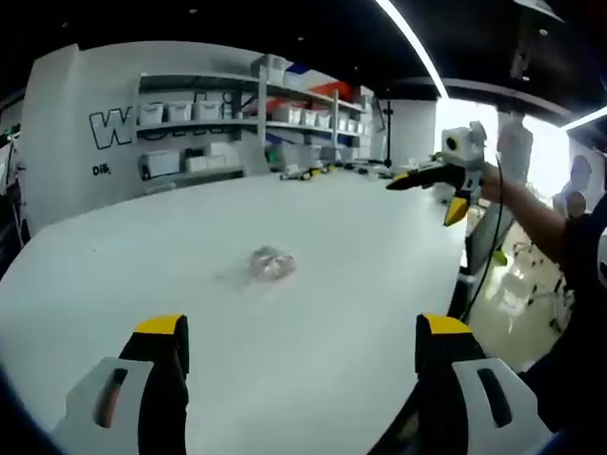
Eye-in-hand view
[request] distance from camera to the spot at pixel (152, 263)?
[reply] approx. 334 millimeters
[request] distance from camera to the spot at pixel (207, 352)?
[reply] approx. 182 millimeters
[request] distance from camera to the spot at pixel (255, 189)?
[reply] approx. 946 millimeters
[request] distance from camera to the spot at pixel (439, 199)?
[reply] approx. 824 millimeters
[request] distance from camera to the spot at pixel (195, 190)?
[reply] approx. 959 millimeters
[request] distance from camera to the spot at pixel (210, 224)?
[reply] approx. 527 millimeters
